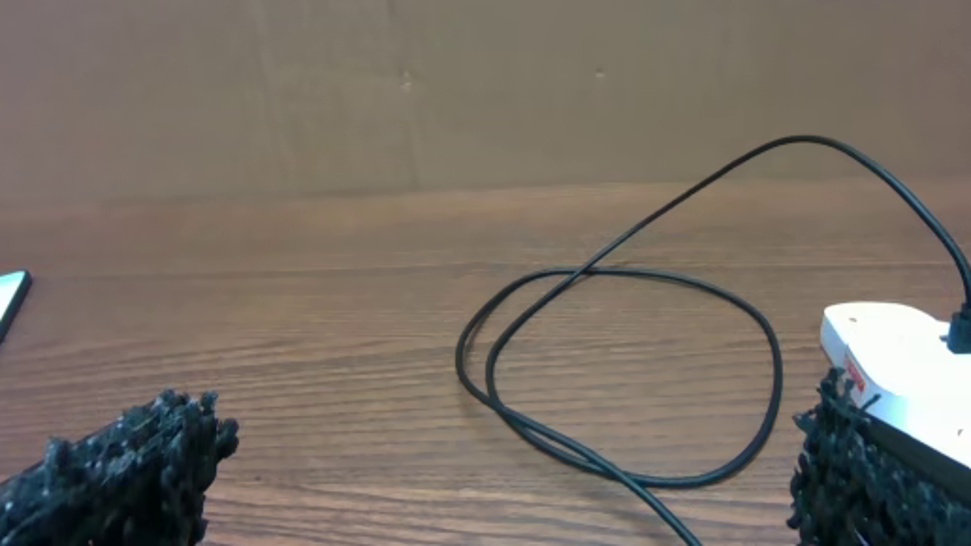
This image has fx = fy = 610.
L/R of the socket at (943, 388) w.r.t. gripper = right
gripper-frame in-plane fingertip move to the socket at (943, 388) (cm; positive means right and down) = (19.1, 11.6)
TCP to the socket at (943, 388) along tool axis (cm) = 14.1
